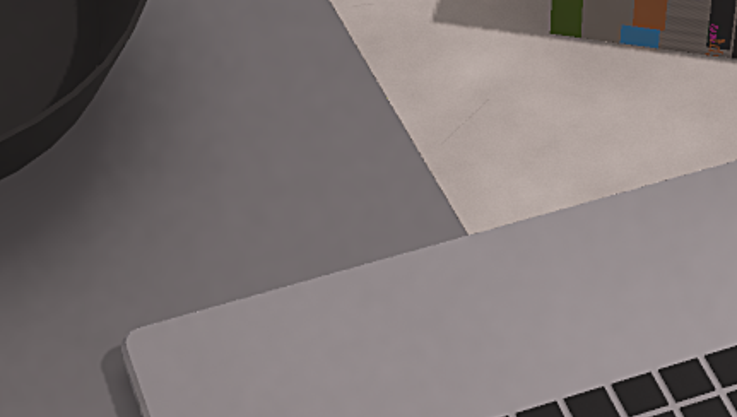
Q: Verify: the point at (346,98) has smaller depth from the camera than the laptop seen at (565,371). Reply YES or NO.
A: NO.
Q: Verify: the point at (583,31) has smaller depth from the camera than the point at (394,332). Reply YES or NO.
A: NO.
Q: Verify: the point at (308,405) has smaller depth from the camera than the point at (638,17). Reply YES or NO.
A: YES.
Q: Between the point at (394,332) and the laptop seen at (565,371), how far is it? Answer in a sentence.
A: The distance from the laptop seen at (565,371) to the point at (394,332) is 6.7 cm.
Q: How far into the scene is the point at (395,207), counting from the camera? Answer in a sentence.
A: The point at (395,207) is at a depth of 85.0 cm.
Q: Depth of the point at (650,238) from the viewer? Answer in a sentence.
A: The point at (650,238) sits 81.7 cm from the camera.
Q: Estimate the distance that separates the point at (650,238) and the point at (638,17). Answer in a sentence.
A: A straight line from the point at (650,238) to the point at (638,17) would be 12.5 cm long.
